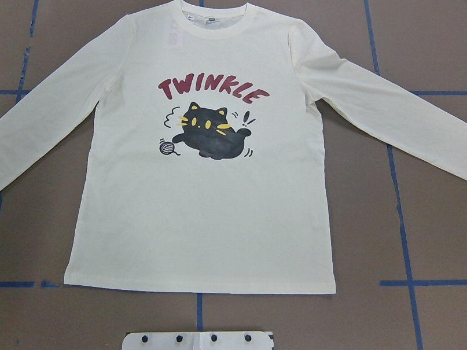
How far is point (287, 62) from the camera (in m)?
0.928
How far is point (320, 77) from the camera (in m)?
0.904
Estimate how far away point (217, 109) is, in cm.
88.1
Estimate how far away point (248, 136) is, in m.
0.857
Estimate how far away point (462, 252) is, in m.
0.787
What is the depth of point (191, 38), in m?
0.941
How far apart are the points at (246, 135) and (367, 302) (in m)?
0.393
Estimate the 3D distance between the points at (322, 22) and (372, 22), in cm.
12.2
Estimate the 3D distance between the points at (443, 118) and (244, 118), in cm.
43.3
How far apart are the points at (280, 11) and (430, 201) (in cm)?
53.6
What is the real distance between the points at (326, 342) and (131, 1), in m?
0.848
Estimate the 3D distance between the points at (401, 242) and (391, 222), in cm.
4.1
